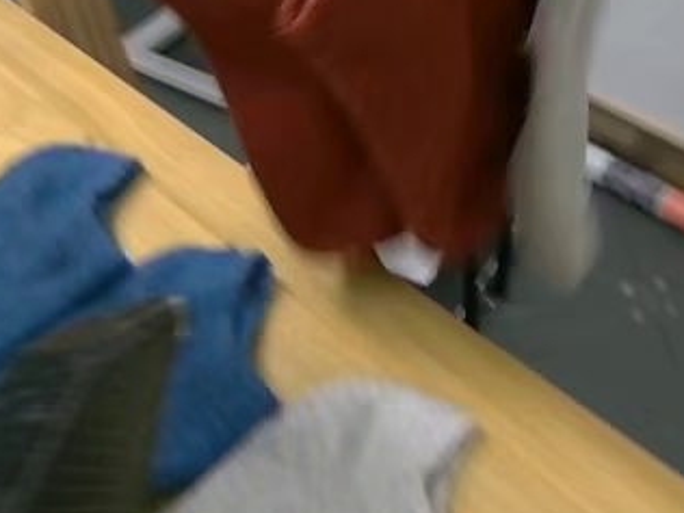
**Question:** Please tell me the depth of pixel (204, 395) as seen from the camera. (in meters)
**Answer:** approx. 0.275 meters

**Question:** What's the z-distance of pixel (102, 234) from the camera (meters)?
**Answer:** approx. 0.327 meters

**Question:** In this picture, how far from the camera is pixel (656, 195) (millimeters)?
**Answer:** approx. 1185 millimeters

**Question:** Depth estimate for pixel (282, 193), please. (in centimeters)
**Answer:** approx. 26.6 centimeters

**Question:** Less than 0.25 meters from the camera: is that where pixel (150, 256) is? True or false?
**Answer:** false

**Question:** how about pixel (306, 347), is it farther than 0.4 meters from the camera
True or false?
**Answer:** false

